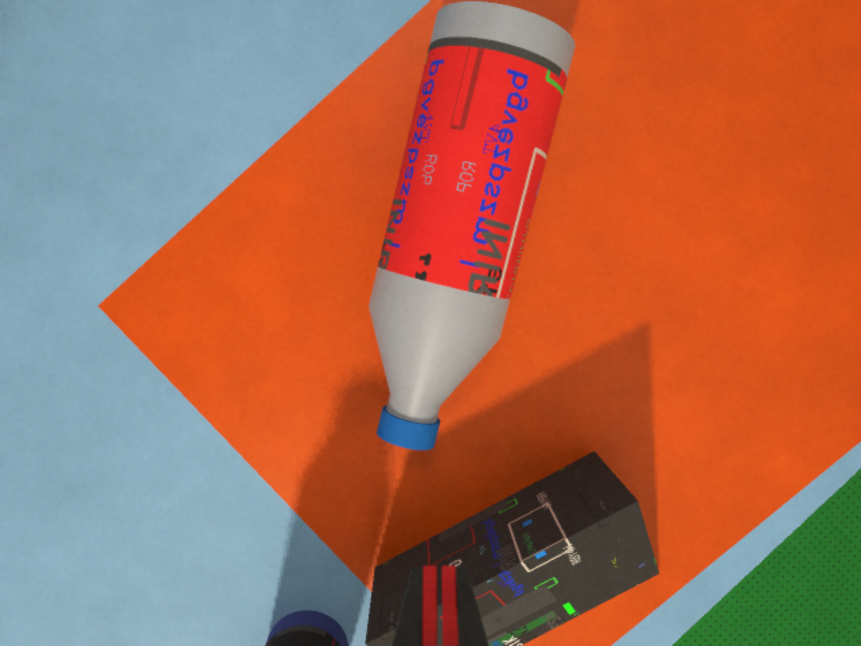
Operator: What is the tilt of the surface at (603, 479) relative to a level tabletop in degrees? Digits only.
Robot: 90
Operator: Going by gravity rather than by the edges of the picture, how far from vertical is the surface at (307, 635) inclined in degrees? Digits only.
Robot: 0
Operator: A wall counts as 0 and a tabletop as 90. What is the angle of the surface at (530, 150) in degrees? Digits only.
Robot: 48
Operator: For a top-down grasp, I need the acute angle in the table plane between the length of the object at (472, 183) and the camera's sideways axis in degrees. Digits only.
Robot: 76
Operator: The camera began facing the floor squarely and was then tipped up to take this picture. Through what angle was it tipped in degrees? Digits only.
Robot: 7
